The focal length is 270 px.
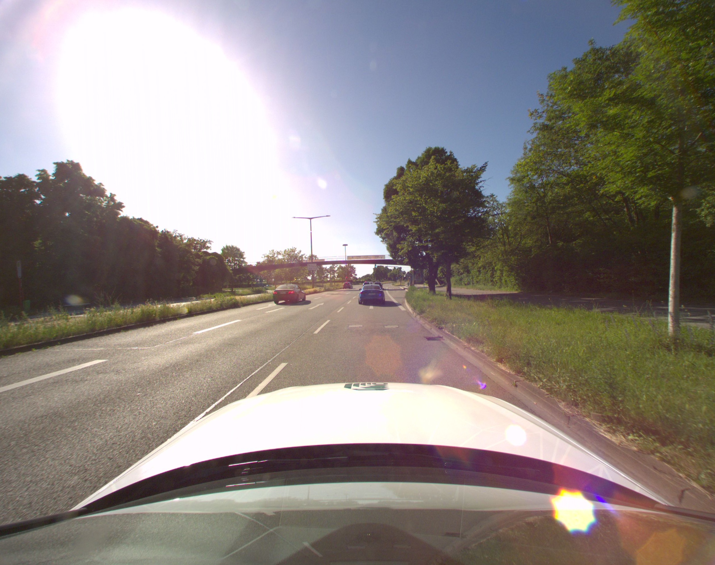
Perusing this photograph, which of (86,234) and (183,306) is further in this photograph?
(86,234)

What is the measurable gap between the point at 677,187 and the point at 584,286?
1431 centimetres

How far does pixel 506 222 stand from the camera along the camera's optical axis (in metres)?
27.8

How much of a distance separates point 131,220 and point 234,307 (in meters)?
29.2

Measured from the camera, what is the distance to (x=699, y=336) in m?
5.10

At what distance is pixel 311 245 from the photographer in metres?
42.7

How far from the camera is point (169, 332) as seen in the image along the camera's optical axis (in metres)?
9.07

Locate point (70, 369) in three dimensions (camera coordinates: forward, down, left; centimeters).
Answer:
(512, 167, 558)

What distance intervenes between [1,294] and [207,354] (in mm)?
28095

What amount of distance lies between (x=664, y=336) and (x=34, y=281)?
123 ft

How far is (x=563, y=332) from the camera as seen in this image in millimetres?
5869

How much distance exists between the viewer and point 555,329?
6.42 meters

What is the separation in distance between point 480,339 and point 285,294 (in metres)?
16.2

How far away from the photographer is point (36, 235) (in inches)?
928

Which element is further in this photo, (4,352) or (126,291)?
(126,291)

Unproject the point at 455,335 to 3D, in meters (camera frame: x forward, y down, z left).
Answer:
(7.11, 1.44, -2.47)

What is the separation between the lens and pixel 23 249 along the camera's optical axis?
2357 cm

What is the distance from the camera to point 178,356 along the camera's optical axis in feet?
19.6

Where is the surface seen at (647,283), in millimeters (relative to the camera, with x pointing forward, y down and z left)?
(12755, 105, -13565)

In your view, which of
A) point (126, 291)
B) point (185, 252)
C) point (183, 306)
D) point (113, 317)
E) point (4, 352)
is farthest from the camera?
point (185, 252)

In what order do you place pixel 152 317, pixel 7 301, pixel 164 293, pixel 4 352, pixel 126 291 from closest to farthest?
pixel 4 352 < pixel 152 317 < pixel 7 301 < pixel 126 291 < pixel 164 293

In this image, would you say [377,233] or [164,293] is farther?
[164,293]

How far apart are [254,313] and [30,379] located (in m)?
9.91
